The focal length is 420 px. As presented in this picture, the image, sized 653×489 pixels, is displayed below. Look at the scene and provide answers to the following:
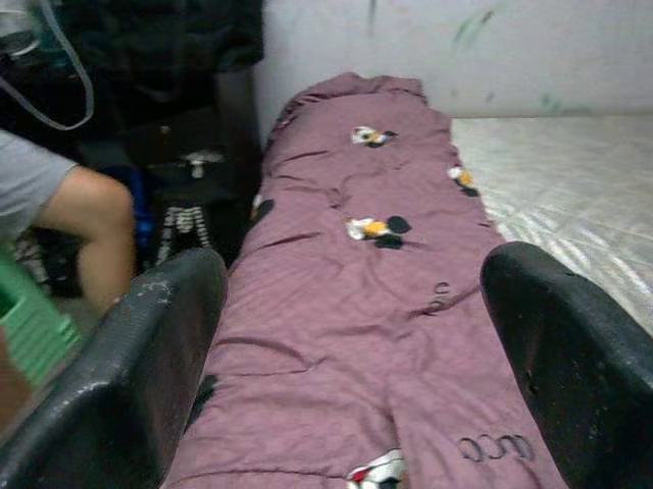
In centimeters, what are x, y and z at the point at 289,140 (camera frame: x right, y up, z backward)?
(-10.3, 28.0, -110.4)

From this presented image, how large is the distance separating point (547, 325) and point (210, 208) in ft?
3.651

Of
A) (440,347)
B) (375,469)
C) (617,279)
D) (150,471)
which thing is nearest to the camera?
(150,471)

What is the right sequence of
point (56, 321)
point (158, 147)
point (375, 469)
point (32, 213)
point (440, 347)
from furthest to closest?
point (158, 147), point (56, 321), point (32, 213), point (440, 347), point (375, 469)

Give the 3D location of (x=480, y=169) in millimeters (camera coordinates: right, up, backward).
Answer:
(370, 185, -1012)

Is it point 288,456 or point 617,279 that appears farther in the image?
point 617,279

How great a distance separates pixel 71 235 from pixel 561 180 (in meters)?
1.060

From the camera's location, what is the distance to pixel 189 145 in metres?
1.083

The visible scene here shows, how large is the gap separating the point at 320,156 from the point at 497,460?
0.804m

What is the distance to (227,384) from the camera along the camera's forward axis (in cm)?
50.5

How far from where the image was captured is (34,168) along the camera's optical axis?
756mm

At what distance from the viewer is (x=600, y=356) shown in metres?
0.061

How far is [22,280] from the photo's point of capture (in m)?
0.864

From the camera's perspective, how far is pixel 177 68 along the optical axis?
0.941 metres

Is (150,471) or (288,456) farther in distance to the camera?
(288,456)

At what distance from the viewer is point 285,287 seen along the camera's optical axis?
64.8cm

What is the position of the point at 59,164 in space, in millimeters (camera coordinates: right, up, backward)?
(-510, 154, -788)

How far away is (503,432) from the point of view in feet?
1.259

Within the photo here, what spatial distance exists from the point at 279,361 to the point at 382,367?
12.7 centimetres

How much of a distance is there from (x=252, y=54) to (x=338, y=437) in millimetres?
897

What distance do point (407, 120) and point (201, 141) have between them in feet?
1.843

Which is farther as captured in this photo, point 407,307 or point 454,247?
point 454,247

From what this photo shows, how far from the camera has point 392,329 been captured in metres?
0.549
